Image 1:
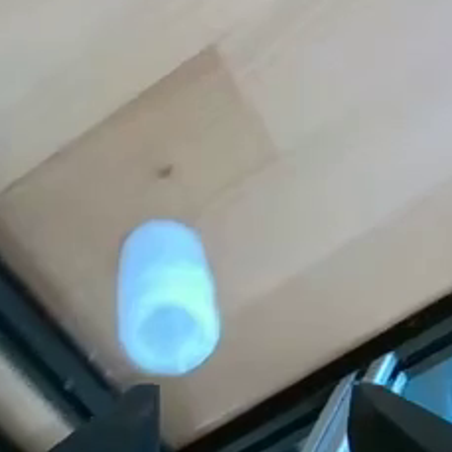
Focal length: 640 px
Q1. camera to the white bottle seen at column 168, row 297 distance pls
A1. 20.2 centimetres

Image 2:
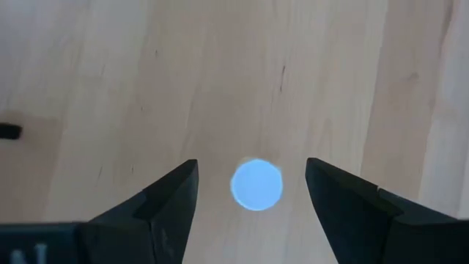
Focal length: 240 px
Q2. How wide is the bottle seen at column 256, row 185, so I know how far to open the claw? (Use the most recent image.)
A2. 2.7 centimetres

